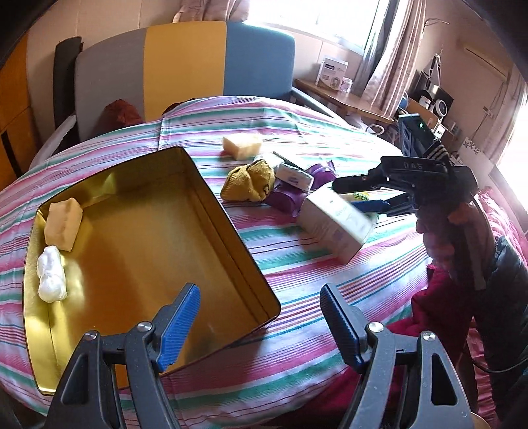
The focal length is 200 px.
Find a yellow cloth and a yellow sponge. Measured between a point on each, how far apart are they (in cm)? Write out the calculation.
Yellow cloth: at (250, 182), depth ≈ 26.2 cm
Yellow sponge: at (241, 145), depth ≈ 33.1 cm
Offset in the image plane ≈ 8.7 cm
Depth offset = 33.1 - 26.2 = 6.9 cm
Total distance = √(offset in the image plane² + depth offset²) = √(8.7² + 6.9²) = 11.1 cm
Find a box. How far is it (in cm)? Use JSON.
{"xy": [342, 228], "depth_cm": 23.2}
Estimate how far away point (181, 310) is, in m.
0.09
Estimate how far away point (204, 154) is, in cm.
35.3
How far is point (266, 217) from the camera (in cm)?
28.3
